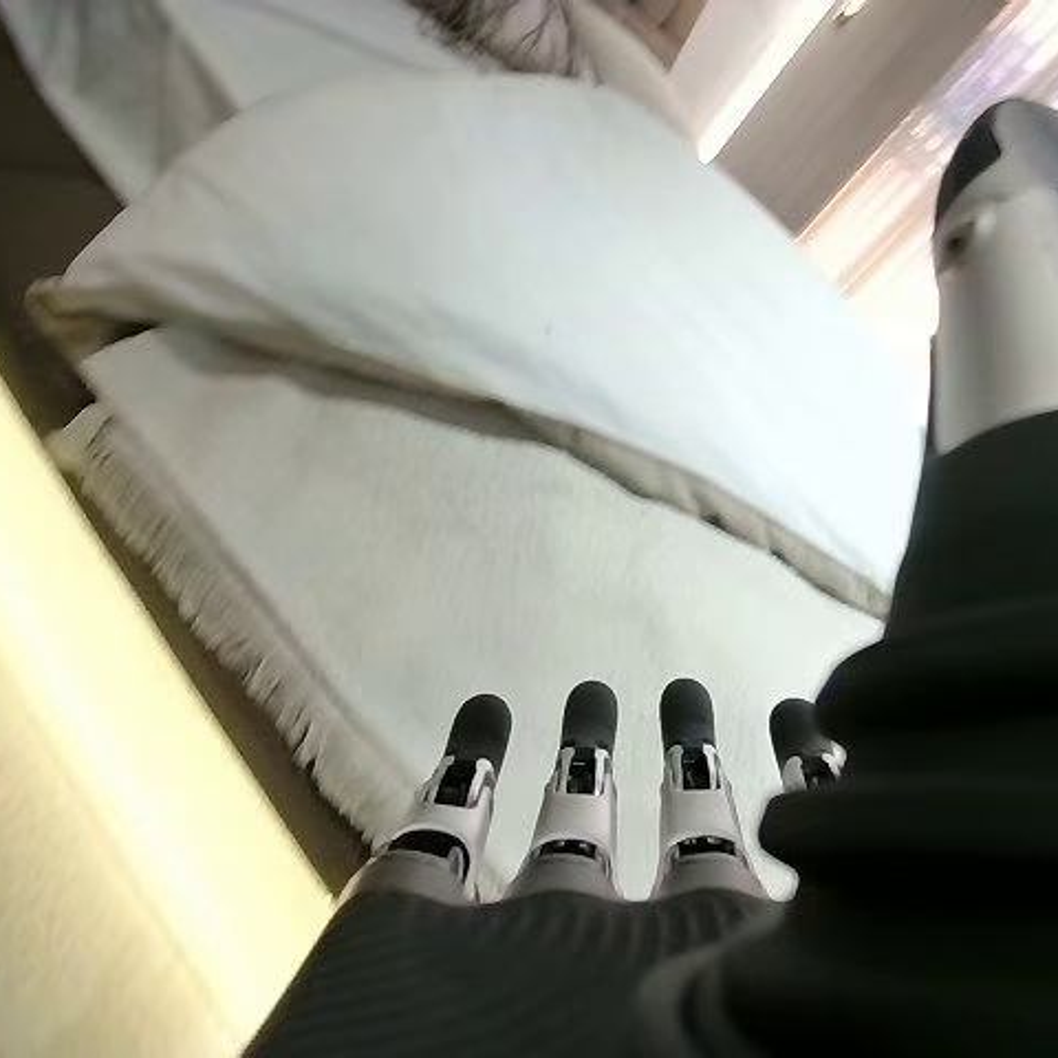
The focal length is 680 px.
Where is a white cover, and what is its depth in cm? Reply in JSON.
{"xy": [508, 241], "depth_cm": 55.3}
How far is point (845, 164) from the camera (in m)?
2.736
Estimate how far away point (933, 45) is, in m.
2.419
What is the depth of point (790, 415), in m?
0.669
